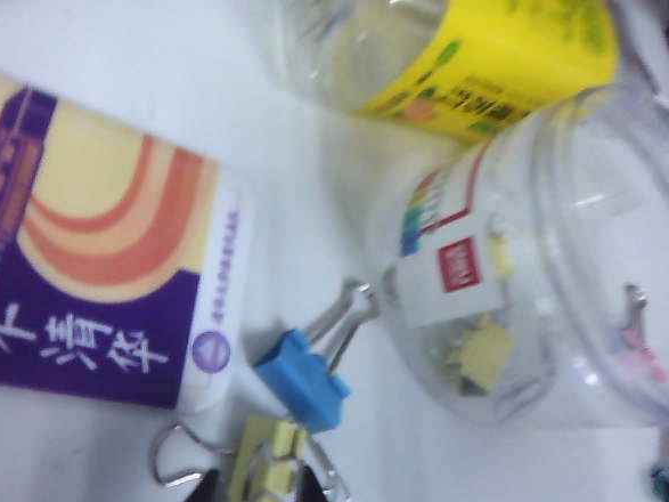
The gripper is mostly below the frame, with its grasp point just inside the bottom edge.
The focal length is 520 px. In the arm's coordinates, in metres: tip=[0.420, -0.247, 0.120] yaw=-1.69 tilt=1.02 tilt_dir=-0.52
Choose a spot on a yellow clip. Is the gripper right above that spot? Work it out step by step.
Yellow clip: at (263, 476)
Where the gripper would land: (189, 483)
Gap right in the image ≈ 0.012 m
Gap up in the image ≈ 0.002 m
Image right, in the arm's axes = (cos(yaw), sin(yaw)) = (cos(-1.69), sin(-1.69)) = (-0.119, -0.993)
Image up, in the arm's axes = (-sin(yaw), cos(yaw)) = (0.993, -0.119)
Move = gap right × image right + gap up × image up = 0.012 × (-0.119, -0.993) + 0.002 × (0.993, -0.119) = (0.001, -0.012) m
Target = tip + move = (0.420, -0.247) + (0.001, -0.012) = (0.421, -0.259) m
Length of the move = √(0.001² + (-0.012)²) = 0.012 m
Lined up (within 0.02 m)? 0.012 < 0.02, so yes
